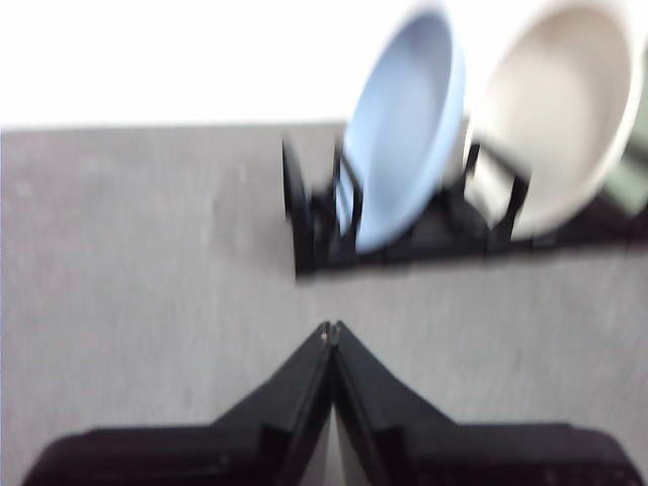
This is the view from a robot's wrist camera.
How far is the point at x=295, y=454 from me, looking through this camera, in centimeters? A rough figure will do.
About 8 cm.
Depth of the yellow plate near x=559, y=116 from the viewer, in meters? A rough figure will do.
About 0.42 m.
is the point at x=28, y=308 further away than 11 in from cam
Yes.
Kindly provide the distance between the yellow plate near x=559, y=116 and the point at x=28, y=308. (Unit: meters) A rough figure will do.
About 0.48 m.
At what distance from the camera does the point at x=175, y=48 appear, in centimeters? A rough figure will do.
About 65 cm.
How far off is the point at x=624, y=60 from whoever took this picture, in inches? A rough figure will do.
About 14 in.
